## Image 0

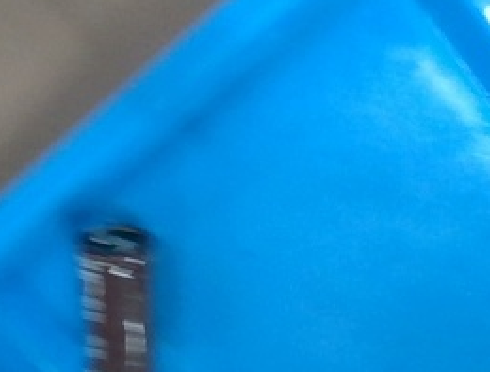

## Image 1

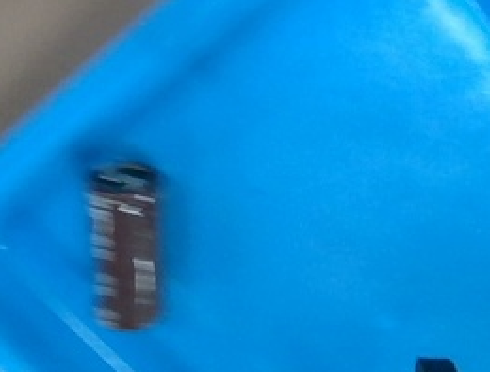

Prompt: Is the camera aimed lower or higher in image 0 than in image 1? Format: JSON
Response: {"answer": "higher"}

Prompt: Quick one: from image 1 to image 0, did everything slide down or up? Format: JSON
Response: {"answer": "down"}

